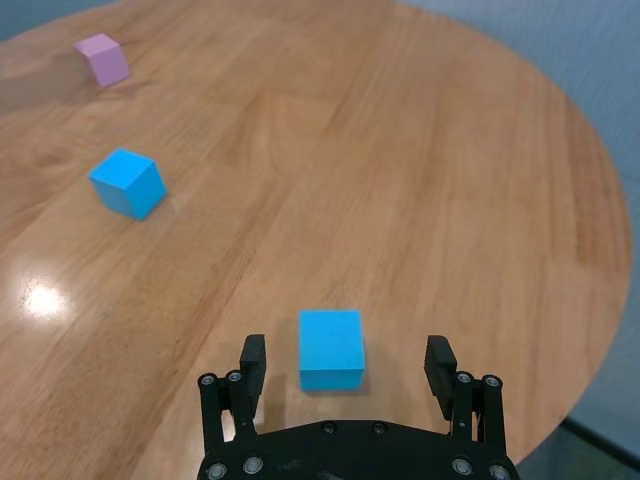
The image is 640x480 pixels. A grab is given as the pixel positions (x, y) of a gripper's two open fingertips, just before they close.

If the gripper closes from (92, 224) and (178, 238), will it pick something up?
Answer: No

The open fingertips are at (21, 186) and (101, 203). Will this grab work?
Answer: No

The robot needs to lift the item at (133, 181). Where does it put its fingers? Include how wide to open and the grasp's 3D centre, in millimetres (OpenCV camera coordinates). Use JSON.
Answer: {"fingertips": [[91, 191], [172, 201]], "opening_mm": 59, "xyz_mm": [-129, -31, 270]}

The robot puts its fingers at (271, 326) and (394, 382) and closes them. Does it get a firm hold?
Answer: Yes

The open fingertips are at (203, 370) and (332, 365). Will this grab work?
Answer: No

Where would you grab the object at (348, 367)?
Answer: [[278, 358], [378, 355]]

